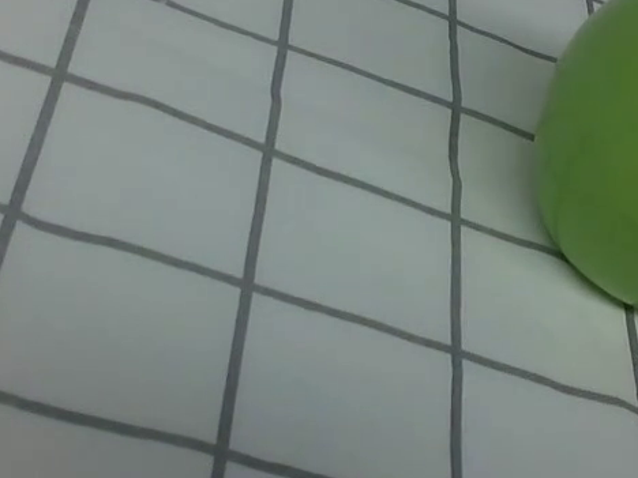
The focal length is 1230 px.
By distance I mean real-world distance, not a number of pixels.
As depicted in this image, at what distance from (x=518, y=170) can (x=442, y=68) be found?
3.6 cm

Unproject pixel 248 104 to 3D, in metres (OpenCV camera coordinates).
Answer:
(-0.016, -0.031, 0.280)

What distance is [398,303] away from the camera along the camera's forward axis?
26.0 cm

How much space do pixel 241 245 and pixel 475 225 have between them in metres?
0.063

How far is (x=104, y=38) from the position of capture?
274mm

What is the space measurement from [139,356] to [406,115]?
108 millimetres

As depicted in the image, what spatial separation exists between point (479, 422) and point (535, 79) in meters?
0.123

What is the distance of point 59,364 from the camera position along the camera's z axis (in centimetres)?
21.6

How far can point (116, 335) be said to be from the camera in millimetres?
225

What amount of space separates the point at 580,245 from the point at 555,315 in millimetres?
17

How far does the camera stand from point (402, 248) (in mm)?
271

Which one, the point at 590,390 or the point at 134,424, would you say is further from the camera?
the point at 590,390

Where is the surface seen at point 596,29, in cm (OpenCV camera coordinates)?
(6.2, -4.7, 27.2)

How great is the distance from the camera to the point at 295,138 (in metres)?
0.279

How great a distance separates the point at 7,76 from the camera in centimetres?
25.4

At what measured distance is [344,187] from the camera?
275mm

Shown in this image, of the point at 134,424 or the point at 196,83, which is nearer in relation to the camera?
the point at 134,424

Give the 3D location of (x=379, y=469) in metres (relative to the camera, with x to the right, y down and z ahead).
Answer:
(0.011, 0.043, 0.231)

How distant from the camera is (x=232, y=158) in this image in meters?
0.266
